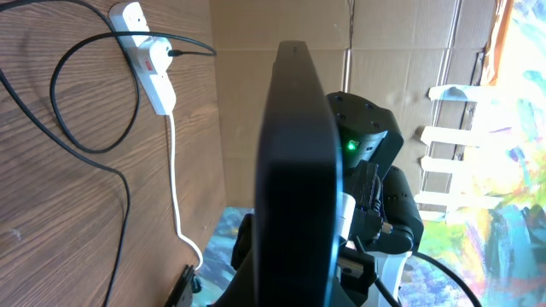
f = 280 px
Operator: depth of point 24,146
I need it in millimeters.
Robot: 291 millimeters.
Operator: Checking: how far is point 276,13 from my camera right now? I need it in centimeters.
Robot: 84.8 centimeters.
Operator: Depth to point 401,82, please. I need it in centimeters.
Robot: 88.3 centimeters.
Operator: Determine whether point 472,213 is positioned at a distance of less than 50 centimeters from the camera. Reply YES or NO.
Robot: NO.
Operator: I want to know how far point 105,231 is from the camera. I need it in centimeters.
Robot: 41.5 centimeters.
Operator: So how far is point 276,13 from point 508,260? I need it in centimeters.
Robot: 128.6 centimeters.
